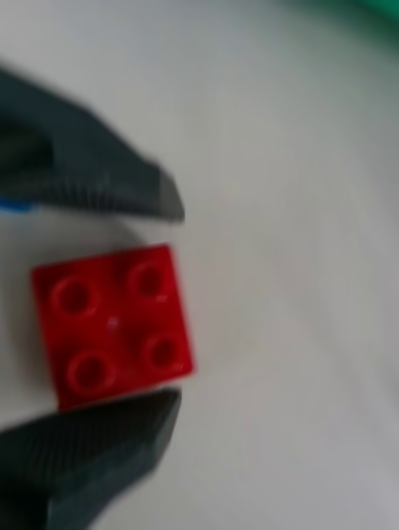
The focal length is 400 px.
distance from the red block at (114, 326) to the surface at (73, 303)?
1.1 cm
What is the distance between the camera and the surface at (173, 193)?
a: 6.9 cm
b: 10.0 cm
b
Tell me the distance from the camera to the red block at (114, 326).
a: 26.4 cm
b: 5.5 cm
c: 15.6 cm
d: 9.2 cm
d
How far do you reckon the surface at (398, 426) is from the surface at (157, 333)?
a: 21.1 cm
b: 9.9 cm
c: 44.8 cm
b
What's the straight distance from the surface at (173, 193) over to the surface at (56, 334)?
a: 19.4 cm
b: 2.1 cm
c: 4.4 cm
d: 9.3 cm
c
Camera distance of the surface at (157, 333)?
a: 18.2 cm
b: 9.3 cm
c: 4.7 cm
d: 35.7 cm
b
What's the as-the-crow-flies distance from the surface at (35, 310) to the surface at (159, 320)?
3.3 cm
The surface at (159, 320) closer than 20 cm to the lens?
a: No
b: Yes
b
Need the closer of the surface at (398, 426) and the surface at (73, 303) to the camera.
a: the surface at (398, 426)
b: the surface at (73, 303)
b
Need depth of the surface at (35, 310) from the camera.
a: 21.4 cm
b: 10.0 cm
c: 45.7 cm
b
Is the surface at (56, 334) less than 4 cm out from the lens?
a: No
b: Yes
a
